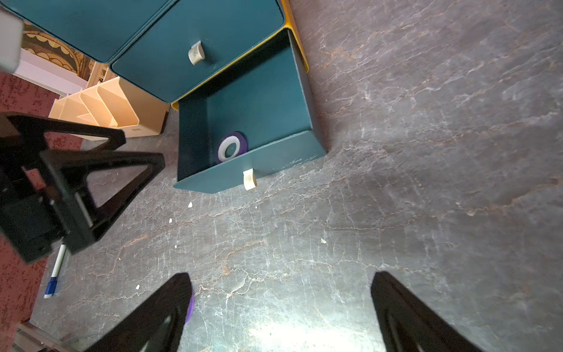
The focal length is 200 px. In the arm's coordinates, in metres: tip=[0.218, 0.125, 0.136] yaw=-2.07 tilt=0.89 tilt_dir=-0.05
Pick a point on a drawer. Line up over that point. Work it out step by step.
Drawer: at (257, 100)
Where the gripper would land: (336, 262)
Error right in the picture ≈ -0.099 m
Error up in the picture ≈ 0.207 m
Picture right, in the arm's axes = (cos(yaw), sin(yaw)) = (cos(-2.07), sin(-2.07)) = (-0.479, -0.878)
Picture up, in the arm's axes = (-sin(yaw), cos(yaw)) = (0.878, -0.479)
Move = error right · picture right + error up · picture up = -0.099 · (-0.479, -0.878) + 0.207 · (0.878, -0.479) = (0.229, -0.012) m
Target = tip + move = (0.218, 0.125) + (0.229, -0.012) = (0.447, 0.113) m
Length of the move = √(0.229² + (-0.012)²) = 0.229 m
Lined up to begin with (within 0.02 m)? 0.229 ≥ 0.02, so no
